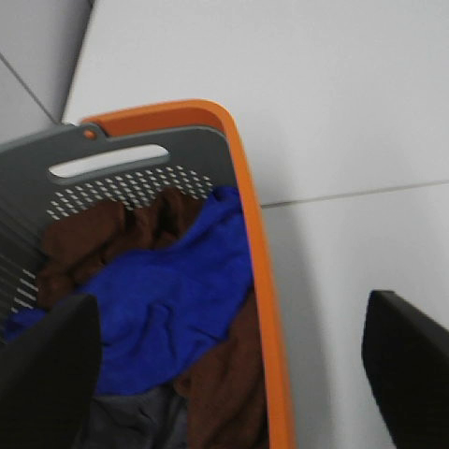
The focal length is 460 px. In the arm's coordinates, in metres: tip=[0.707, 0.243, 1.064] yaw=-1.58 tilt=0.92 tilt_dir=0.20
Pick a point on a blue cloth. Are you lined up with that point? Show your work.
Blue cloth: pixel (170, 301)
Going straight down, the gripper lands at: (320, 431)
Error right in the picture ≈ -0.127 m
Error up in the picture ≈ 0.108 m
Picture right, in the arm's axes = (cos(yaw), sin(yaw)) = (cos(-1.58), sin(-1.58)) = (-0.009, -1.000)
Picture up, in the arm's axes = (-sin(yaw), cos(yaw)) = (1.000, -0.009)
Move = error right * picture right + error up * picture up = -0.127 * (-0.009, -1.000) + 0.108 * (1.000, -0.009) = (0.109, 0.126) m
New position = tip + move = (0.707, 0.243) + (0.109, 0.126) = (0.816, 0.369) m
Distance to move = sqrt(0.109^2 + 0.126^2) = 0.167 m
Lined up (within 0.02 m)? 0.167 >= 0.02, so no
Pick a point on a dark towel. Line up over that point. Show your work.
Dark towel: pixel (223, 385)
Going straight down, the gripper lands at: (320, 431)
Error right in the picture ≈ -0.067 m
Error up in the picture ≈ 0.026 m
Picture right, in the arm's axes = (cos(yaw), sin(yaw)) = (cos(-1.58), sin(-1.58)) = (-0.009, -1.000)
Picture up, in the arm's axes = (-sin(yaw), cos(yaw)) = (1.000, -0.009)
Move = error right * picture right + error up * picture up = -0.067 * (-0.009, -1.000) + 0.026 * (1.000, -0.009) = (0.027, 0.067) m
New position = tip + move = (0.707, 0.243) + (0.027, 0.067) = (0.734, 0.310) m
Distance to move = sqrt(0.027^2 + 0.067^2) = 0.072 m
Lined up before moving (within 0.02 m)? 0.072 >= 0.02, so no
